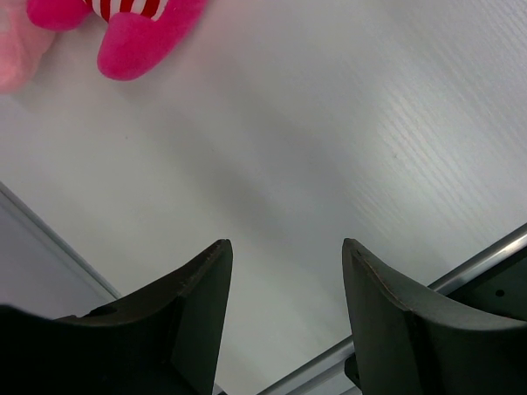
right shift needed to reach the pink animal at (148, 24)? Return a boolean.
False

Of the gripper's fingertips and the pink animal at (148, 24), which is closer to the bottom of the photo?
The gripper's fingertips

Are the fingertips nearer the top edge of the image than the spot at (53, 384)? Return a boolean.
True

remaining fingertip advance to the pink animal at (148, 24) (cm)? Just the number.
13.6

